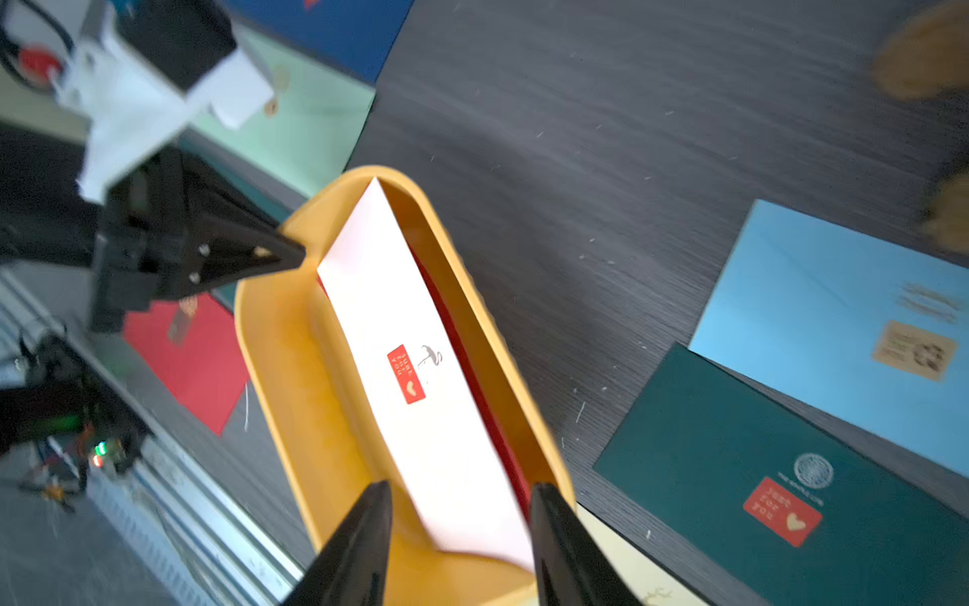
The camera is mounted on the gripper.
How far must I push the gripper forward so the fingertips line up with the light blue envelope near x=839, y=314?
137 millimetres
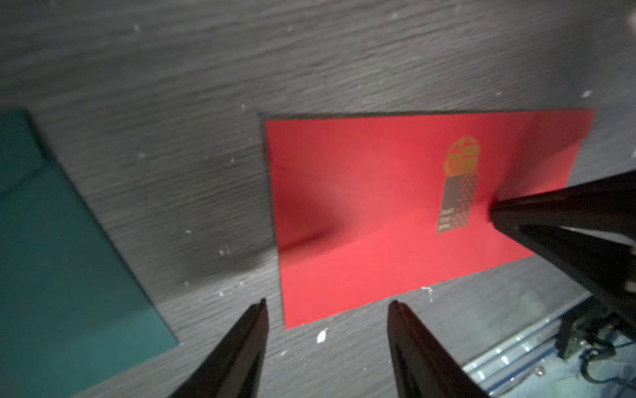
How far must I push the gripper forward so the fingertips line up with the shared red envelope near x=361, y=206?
41 millimetres
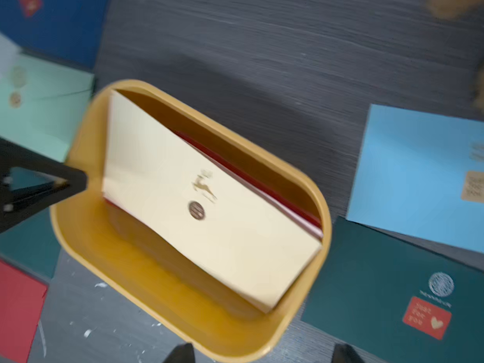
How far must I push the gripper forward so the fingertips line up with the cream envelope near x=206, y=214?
150 millimetres
